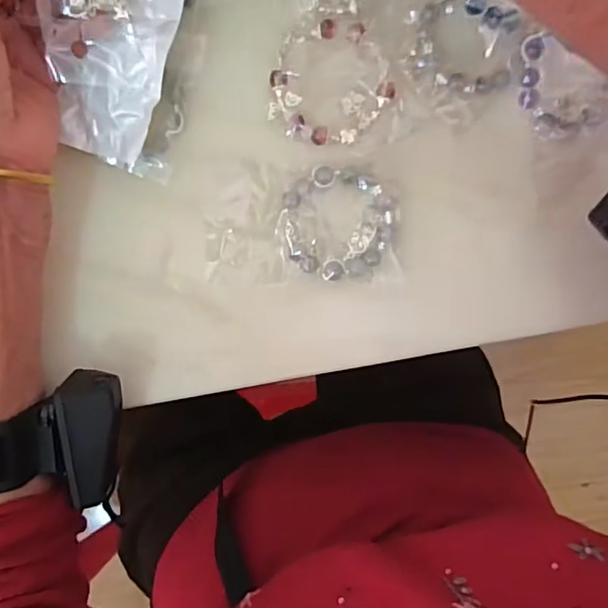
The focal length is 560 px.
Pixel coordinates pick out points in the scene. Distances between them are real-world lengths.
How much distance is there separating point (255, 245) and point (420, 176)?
0.10 meters

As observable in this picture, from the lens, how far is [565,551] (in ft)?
0.86

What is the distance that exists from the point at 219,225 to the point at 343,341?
9.3 cm

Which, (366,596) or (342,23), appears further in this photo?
(342,23)

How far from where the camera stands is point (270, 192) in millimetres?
307

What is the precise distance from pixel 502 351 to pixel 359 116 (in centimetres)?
112.5

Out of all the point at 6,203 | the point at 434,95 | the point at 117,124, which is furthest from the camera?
the point at 434,95

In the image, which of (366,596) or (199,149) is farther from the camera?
(199,149)

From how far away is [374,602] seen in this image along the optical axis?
0.858 feet

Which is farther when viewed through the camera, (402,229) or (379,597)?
(402,229)

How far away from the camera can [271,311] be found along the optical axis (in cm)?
31.2

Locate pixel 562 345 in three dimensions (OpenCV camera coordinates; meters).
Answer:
(0.561, 0.096, 1.281)

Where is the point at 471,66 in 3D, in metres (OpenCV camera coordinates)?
(0.086, -0.122, 0.315)

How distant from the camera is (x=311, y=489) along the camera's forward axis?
0.40 m

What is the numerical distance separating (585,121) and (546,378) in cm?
109.6

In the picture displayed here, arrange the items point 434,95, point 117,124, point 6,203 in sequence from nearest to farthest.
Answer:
point 6,203, point 117,124, point 434,95

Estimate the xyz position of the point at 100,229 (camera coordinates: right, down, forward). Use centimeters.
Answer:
(-11.1, -4.0, 30.1)

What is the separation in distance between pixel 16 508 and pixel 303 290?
0.18m

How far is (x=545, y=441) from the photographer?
1.34 m

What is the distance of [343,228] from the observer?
1.014ft

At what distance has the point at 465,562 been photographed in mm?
272

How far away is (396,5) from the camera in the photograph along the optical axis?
12.32 inches

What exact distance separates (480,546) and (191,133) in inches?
10.23
